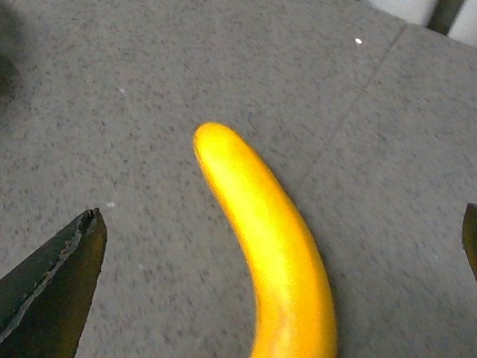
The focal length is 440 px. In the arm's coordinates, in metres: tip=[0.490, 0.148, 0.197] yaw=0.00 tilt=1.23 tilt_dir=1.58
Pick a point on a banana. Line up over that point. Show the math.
Banana: at (295, 335)
Where the gripper would land: (254, 355)
Gap right in the picture ≈ 0.018 m
Gap up in the picture ≈ 0.007 m
Picture right, in the arm's axes = (cos(yaw), sin(yaw)) = (cos(0.00), sin(0.00)) = (1.000, 0.000)
Picture up, in the arm's axes = (-sin(yaw), cos(yaw)) = (0.000, 1.000)
Move = gap right × picture right + gap up × picture up = 0.018 × (1.000, 0.000) + 0.007 × (0.000, 1.000) = (0.018, 0.007) m
New position = tip + move = (0.490, 0.148) + (0.018, 0.007) = (0.508, 0.155) m
Length of the move = √(0.018² + 0.007²) = 0.019 m
Lined up before the move (within 0.02 m)? 0.019 < 0.02, so yes
